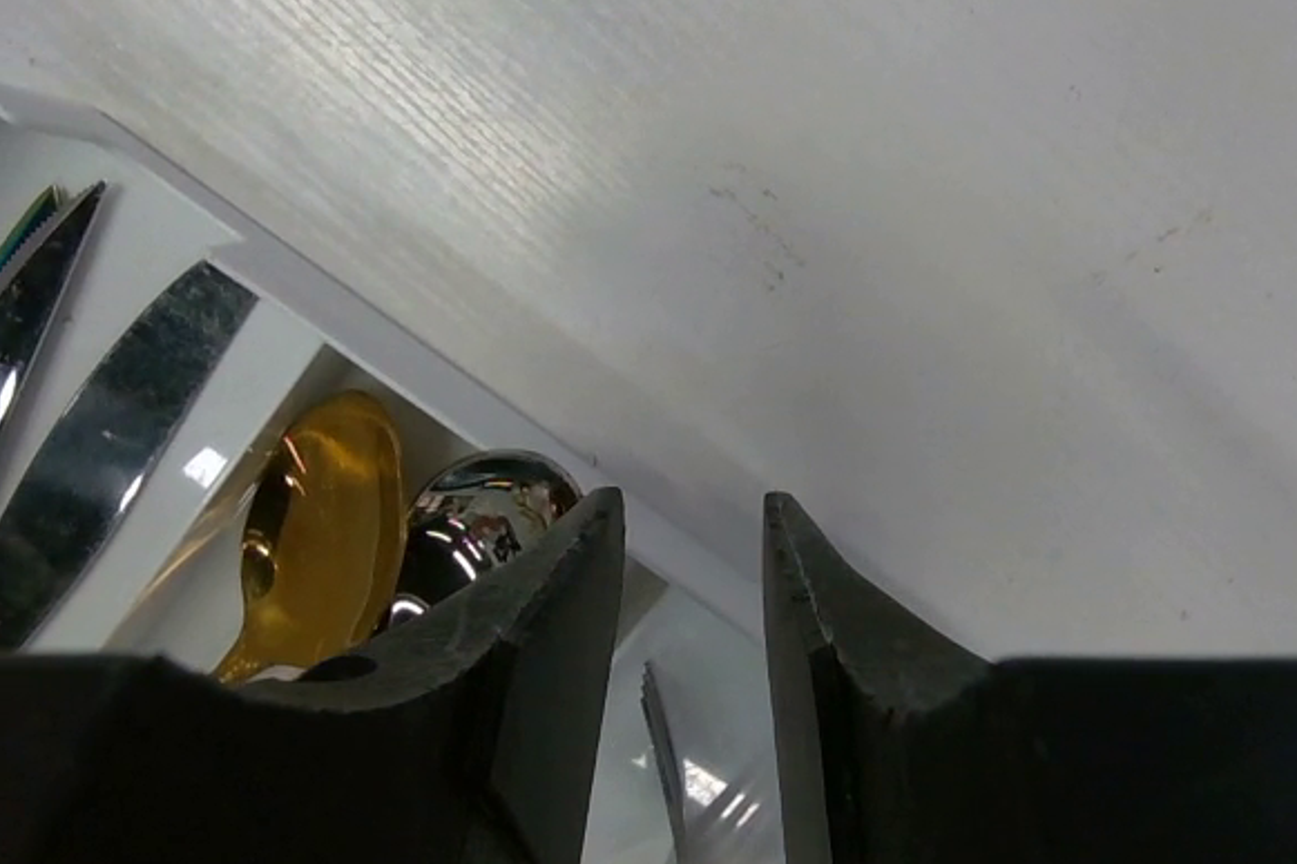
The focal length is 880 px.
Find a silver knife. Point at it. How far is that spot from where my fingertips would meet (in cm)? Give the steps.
Where the fingertips would meet: pixel (688, 513), depth ~ 14.9 cm
Silver knife: pixel (94, 461), depth ~ 18.1 cm
Forward = object depth - fingertip depth = 18.1 - 14.9 = 3.2 cm
Right of the fingertips ~ -12.5 cm
Down from the fingertips ~ -0.6 cm
Straight-line distance = sqrt(forward**2 + right**2 + down**2) = sqrt(3.2**2 + (-12.5)**2 + (-0.6)**2) = 12.9 cm
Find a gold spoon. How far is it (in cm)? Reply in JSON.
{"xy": [324, 539], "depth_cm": 16.0}
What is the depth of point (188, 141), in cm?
17.4
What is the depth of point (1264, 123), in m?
0.202
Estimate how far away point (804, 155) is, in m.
0.191
